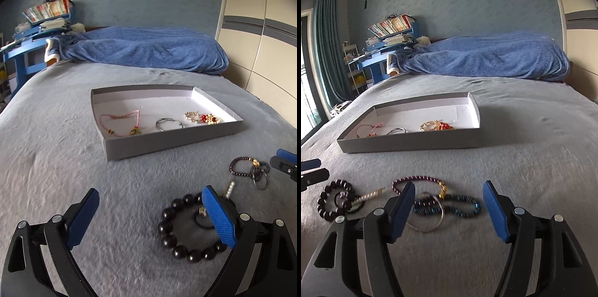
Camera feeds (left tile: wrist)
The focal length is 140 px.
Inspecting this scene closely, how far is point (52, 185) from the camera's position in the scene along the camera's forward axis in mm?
136

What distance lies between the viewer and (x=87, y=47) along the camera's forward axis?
70.0cm

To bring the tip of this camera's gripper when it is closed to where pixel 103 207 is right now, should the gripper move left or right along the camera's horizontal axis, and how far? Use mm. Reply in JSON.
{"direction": "left", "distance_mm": 49}

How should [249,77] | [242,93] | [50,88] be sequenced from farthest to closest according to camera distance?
[249,77] > [242,93] > [50,88]

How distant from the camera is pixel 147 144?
0.595 ft

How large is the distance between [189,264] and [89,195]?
107mm

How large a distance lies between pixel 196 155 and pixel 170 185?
73 mm

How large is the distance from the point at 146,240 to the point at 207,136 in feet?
0.629

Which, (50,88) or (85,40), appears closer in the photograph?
(50,88)

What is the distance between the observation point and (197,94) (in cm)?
37.4

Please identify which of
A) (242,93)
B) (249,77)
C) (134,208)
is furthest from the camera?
(249,77)

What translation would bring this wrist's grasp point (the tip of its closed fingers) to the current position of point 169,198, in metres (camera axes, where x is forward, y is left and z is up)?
(0.018, -0.021, -0.019)

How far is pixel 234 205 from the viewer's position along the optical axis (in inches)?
5.51

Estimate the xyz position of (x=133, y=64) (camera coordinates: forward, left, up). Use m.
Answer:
(0.813, 0.101, 0.559)

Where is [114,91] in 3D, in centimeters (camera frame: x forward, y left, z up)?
(29.7, 7.7, 12.9)

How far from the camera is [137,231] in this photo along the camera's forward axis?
0.116 metres

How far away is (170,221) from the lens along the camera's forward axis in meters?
0.124

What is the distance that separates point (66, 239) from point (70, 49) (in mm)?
1050

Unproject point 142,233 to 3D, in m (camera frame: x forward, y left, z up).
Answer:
(0.115, 0.006, -0.079)

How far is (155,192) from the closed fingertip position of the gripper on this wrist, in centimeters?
2.6

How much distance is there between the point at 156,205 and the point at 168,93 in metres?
0.306

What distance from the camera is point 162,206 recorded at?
13.9cm

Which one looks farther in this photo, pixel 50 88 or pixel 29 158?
pixel 50 88

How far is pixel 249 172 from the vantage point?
19.1cm

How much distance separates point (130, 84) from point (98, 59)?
56.3 centimetres

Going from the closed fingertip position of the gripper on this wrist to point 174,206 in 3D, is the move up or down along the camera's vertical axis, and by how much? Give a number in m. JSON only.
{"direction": "down", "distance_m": 0.022}

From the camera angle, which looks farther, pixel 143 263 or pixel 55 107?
pixel 55 107
